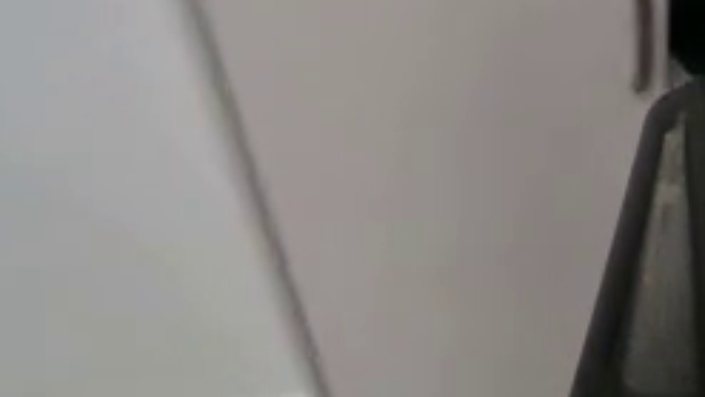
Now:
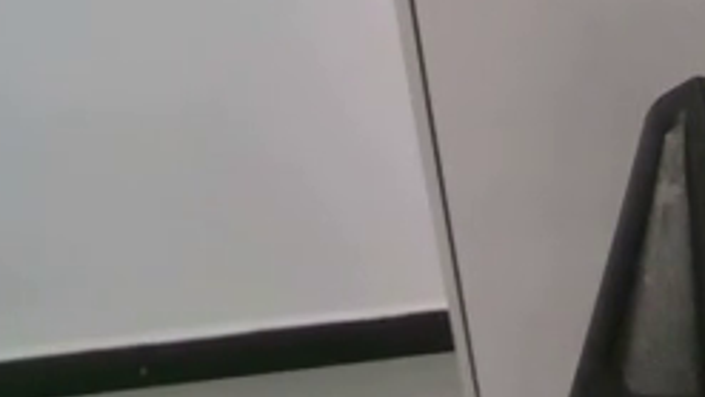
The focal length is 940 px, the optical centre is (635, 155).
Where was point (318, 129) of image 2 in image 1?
[164, 221]
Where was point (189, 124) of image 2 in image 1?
[10, 230]
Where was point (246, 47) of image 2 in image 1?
[68, 140]
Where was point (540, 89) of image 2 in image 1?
[397, 186]
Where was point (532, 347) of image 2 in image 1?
out of view
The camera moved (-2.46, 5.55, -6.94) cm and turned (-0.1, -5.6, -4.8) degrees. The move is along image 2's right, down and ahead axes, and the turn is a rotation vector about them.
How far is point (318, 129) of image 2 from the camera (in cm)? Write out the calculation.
Match in image 1: (164, 221)
Lens distortion: small
With the camera's turn undone = (164, 221) rotated by (0.1, 5.6, 4.8) degrees = (270, 182)
Disparity in y = 182 - 129 = 53 px
Pixels from centre = 182 - 155 = 27 px
Depth = (focal length * move down - pixels from centre * move ahead) / disparity = (940 * 5.55 - 27 * (-6.94)) / 53 = (5217 - (-187.38)) / 53 = 5404.38 / 53 = 102.0 cm
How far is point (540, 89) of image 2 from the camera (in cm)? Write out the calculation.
Match in image 1: (397, 186)
Lens distortion: small
With the camera's turn undone = (397, 186) rotated by (0.1, 5.6, 4.8) degrees = (491, 168)
Disparity in y = 168 - 89 = 79 px
Pixels from centre = 168 - 155 = 13 px
Depth = (focal length * move down - pixels from centre * move ahead) / disparity = (940 * 5.55 - 13 * (-6.94)) / 79 = (5217 - (-90.22)) / 79 = 5307.22 / 79 = 67.2 cm
